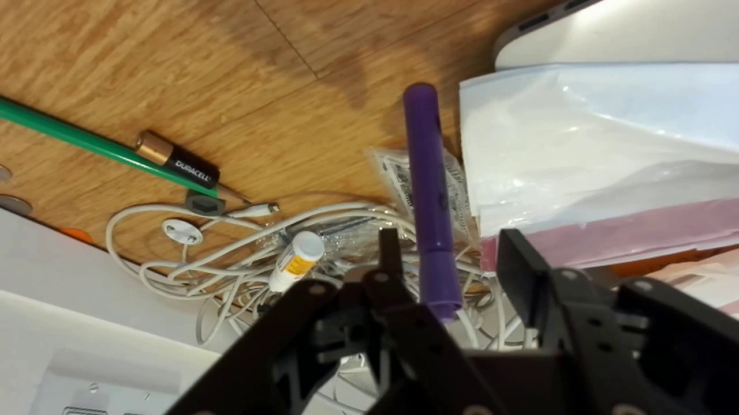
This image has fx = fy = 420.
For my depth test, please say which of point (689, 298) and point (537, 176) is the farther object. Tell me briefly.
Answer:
That's point (537, 176).
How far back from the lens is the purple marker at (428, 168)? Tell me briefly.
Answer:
19.1 cm from the camera.
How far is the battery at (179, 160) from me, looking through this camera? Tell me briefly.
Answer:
It's 25.6 cm away.
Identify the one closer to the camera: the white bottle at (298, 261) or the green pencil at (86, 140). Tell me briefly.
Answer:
Should be the green pencil.
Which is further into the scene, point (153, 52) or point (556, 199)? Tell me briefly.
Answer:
Point (556, 199) is further.
